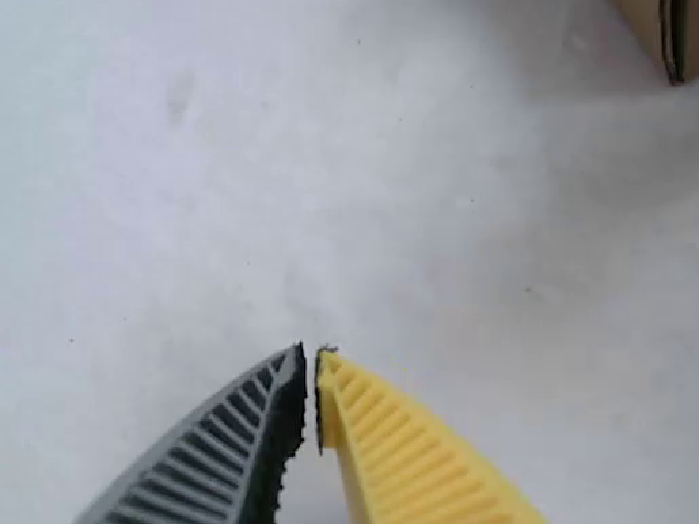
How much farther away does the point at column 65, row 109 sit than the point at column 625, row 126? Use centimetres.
Around 12.6 cm
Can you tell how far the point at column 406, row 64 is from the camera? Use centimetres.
Around 21.7 cm
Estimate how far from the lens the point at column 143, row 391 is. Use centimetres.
Around 21.6 cm
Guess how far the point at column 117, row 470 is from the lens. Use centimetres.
Around 20.9 cm
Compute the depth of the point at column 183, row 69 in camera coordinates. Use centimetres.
Around 27.2 cm
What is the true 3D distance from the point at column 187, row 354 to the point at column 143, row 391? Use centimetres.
Around 2.1 cm
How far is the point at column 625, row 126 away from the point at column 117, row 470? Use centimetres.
Around 19.5 cm
